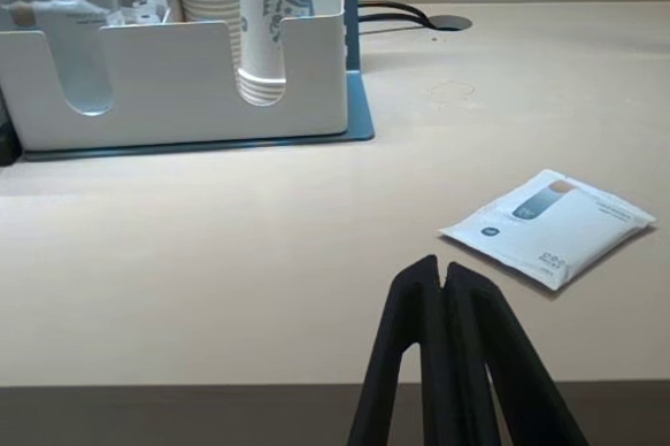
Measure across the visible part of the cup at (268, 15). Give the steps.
Physical size ≈ 5.4 cm
Edge pixels: (240, 15), (309, 15)
Size in the image = 309 - 240 = 69 px
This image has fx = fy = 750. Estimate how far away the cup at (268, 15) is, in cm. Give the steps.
Depth = focal length · physical size / size in the image = 750 · 5.4 / 69 = 58.7 cm
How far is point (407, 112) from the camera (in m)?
0.70
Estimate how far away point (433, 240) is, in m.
0.53
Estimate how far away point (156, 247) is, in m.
0.53
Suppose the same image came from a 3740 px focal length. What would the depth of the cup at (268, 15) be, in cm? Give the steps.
Depth = focal length · physical size / size in the image = 3740 · 5.4 / 69 = 292.7 cm
